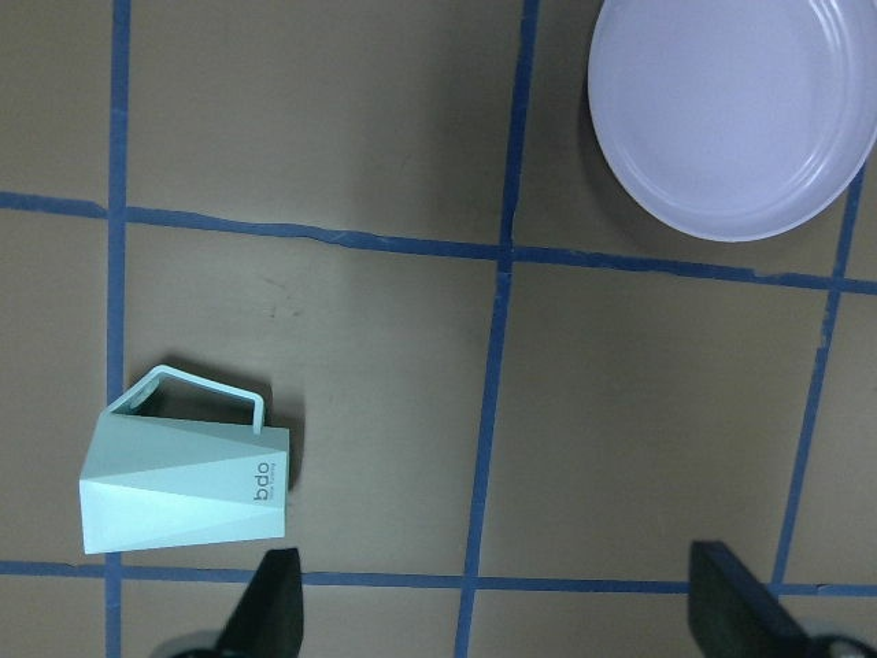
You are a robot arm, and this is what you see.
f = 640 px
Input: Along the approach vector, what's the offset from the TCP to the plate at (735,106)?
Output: The plate at (735,106) is 278 millimeters ahead.
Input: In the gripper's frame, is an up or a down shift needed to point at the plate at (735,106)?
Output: The gripper should go up.
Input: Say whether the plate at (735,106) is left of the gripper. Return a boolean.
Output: false
